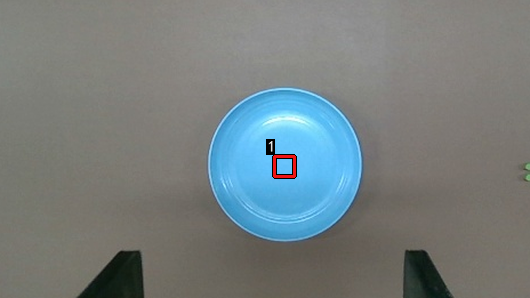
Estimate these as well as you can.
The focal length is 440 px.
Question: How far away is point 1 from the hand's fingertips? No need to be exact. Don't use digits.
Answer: forty-two centimetres

